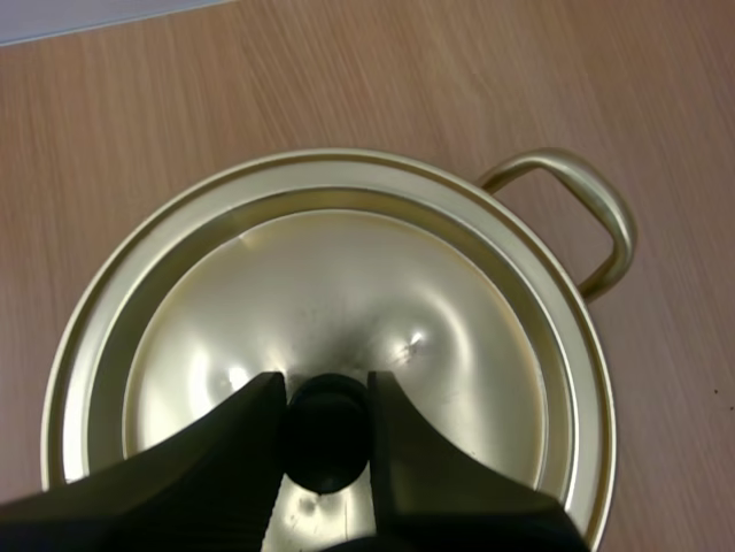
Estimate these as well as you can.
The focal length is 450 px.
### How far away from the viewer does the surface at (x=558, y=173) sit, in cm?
14 cm

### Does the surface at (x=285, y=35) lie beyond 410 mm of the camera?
no

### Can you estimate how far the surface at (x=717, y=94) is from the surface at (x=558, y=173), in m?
0.18 m

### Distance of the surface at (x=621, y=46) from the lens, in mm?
241 mm

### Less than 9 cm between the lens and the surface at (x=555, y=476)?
no

